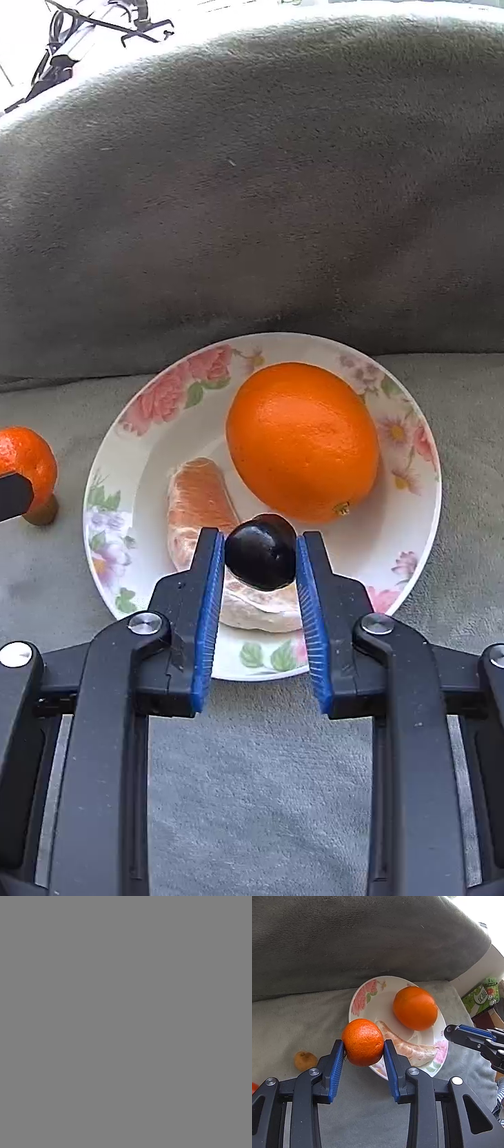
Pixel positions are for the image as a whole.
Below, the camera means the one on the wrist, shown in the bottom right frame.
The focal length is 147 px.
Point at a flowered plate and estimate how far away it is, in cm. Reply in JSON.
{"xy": [361, 996], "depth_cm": 21.4}
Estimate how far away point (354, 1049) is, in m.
0.107
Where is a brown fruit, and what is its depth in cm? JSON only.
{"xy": [305, 1060], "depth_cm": 14.9}
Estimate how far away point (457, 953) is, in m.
0.250
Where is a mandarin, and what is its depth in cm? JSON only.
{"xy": [363, 1041], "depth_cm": 10.7}
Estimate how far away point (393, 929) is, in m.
0.165
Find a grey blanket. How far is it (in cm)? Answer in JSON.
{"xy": [259, 1033], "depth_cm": 16.1}
